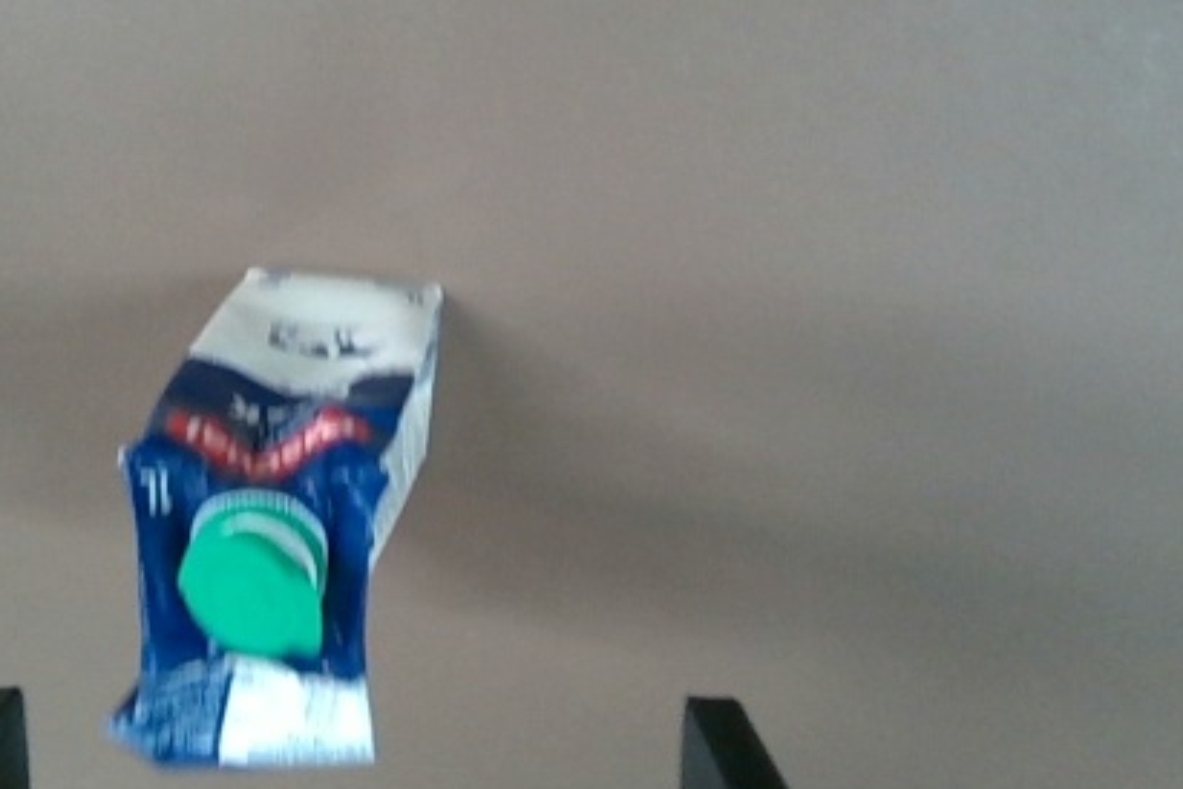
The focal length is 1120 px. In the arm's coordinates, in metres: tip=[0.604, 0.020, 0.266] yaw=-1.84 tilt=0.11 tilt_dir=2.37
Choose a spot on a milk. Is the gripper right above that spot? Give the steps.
Milk: at (277, 519)
Spot straight below the gripper: (427, 398)
Offset right in the picture ≈ -0.029 m
Offset up in the picture ≈ -0.003 m
Picture right, in the arm's axes = (cos(yaw), sin(yaw)) = (cos(-1.84), sin(-1.84)) = (-0.266, -0.964)
Picture up, in the arm's axes = (-sin(yaw), cos(yaw)) = (0.964, -0.266)
Move = offset right * picture right + offset up * picture up = -0.029 * (-0.266, -0.964) + (-0.003) * (0.964, -0.266) = (0.005, 0.029) m
Target = tip + move = (0.604, 0.020) + (0.005, 0.029) = (0.609, 0.049) m
Length of the move = sqrt(0.005^2 + 0.029^2) = 0.029 m
Lined up (within 0.02 m)? 0.029 >= 0.02, so no
